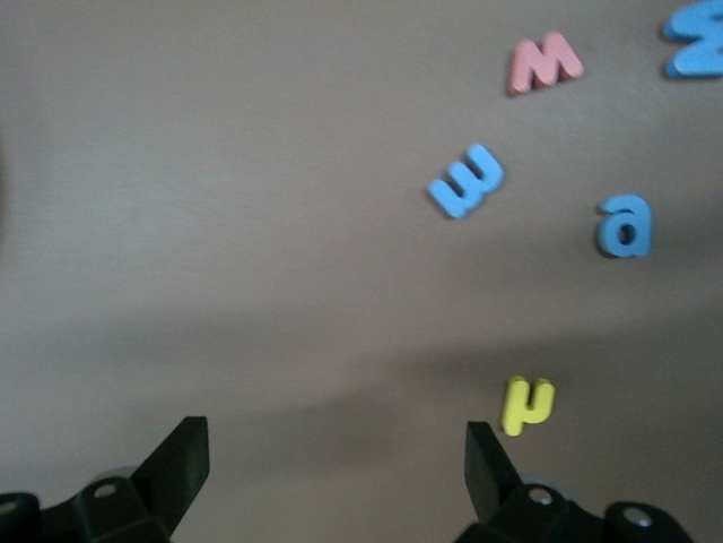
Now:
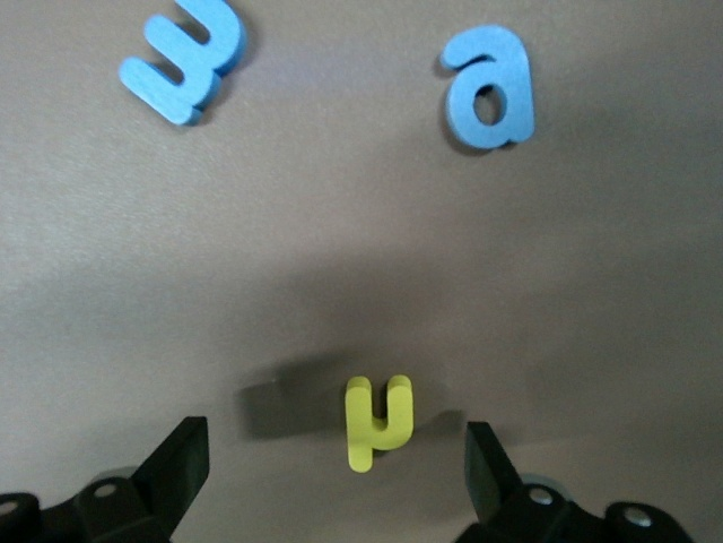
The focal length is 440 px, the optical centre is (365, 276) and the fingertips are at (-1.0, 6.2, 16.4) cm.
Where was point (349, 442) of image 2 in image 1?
[506, 416]
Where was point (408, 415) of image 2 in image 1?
[548, 404]
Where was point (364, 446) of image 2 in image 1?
[516, 419]
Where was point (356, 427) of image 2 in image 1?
[513, 406]
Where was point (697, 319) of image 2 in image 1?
out of view
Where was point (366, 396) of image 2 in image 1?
[525, 387]
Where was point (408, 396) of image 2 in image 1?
[550, 391]
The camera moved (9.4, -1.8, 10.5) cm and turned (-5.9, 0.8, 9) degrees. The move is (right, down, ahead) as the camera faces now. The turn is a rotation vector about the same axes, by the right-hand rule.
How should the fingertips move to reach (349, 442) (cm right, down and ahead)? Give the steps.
Match in image 1: (506, 416)
Lens distortion: small
Corrected for the turn = (506, 416) rotated by (5.9, -0.8, -9) degrees = (512, 345)
Parallax in x = 512 - 349 = 163 px
Pixels from centre = 512 - 365 = 147 px
Depth = (focal length · move right - pixels from centre · move ahead) / parallax = (440 · 9.4 - 147 · 10.5) / 163 = (4136 - 1543.5) / 163 = 2592.5 / 163 = 15.9 cm
Right of the camera = (x - centre x) · depth / focal length = (349 - 365) · 15.9 / 440 = -0.6 cm
Down from the camera = (y - centre y) · depth / focal length = (442 - 276) · 15.9 / 440 = 6.0 cm
Offset = (right, down, depth) - fingertips = (-0.6, 6.0, 15.9) - (-1.0, 6.2, 16.4) = (0.4, -0.2, -0.5) cm
Between the fingers? yes
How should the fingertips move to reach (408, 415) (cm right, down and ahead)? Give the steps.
Match in image 1: (548, 404)
Lens distortion: small
Corrected for the turn = (548, 404) rotated by (5.9, -0.8, -9) degrees = (551, 327)
Parallax in x = 551 - 408 = 143 px
Pixels from centre = 551 - 365 = 186 px
Depth = (focal length · move right - pixels from centre · move ahead) / parallax = (440 · 9.4 - 186 · 10.5) / 143 = (4136 - 1953) / 143 = 2183 / 143 = 15.3 cm
Right of the camera = (x - centre x) · depth / focal length = (408 - 365) · 15.3 / 440 = 1.5 cm
Down from the camera = (y - centre y) · depth / focal length = (415 - 276) · 15.3 / 440 = 4.8 cm
Offset = (right, down, depth) - fingertips = (1.5, 4.8, 15.3) - (-1.0, 6.2, 16.4) = (2.5, -1.4, -1.1) cm
Between the fingers? maybe
